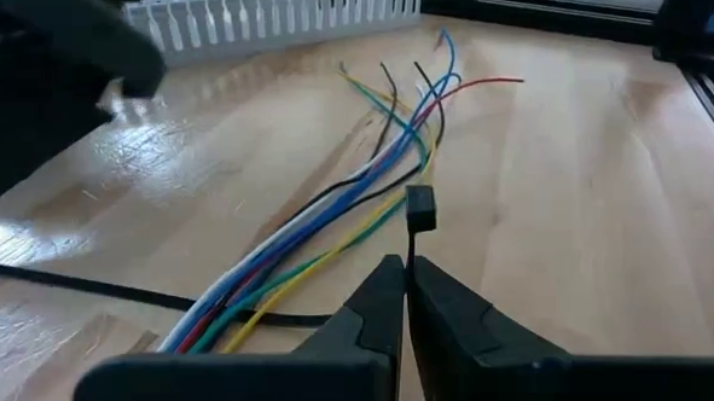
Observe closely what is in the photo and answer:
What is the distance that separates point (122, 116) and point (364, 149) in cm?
16.9

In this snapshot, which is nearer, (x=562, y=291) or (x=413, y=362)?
(x=413, y=362)

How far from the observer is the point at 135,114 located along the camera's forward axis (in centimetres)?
27.3

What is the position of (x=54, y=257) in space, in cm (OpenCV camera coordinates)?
(-13.5, 2.6, 17.6)

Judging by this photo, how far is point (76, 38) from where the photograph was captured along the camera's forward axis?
0.452 feet

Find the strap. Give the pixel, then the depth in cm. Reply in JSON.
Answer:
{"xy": [98, 286], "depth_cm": 16.5}

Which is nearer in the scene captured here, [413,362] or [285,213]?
[413,362]

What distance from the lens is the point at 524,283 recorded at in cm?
17.0

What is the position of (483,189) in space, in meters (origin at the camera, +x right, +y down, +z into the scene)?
(0.071, -0.006, 0.218)

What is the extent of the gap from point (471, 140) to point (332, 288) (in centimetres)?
14.7

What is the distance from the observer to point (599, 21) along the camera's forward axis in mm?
421

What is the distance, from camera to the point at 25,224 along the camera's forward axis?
0.191 m

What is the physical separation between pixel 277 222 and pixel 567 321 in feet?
0.448

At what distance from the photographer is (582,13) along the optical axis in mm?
430

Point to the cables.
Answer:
(337,216)

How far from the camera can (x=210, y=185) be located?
0.216m

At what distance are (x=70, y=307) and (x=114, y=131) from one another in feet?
0.456

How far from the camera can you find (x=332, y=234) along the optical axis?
0.622 ft

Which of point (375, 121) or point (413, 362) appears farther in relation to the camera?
point (375, 121)
